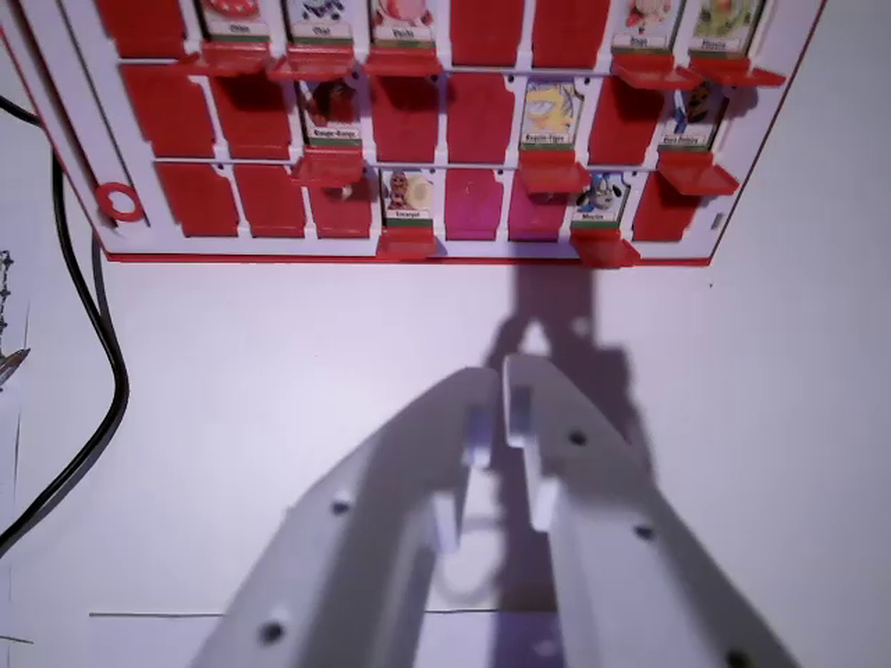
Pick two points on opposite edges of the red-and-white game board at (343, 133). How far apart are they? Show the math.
Physical size: about 31.2 cm
Endpoints: (49, 133), (767, 133)
Size in pixels = 767 - 49 = 718 px
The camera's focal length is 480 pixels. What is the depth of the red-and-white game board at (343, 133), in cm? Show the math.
Depth = focal length * physical size / size in pixels = 480 * 31.2 / 718 = 20.9 cm
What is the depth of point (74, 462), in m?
0.230
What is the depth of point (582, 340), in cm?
26.0
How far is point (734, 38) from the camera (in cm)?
19.4
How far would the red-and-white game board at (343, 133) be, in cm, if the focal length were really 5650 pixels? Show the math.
Depth = focal length * physical size / size in pixels = 5650 * 31.2 / 718 = 245.5 cm
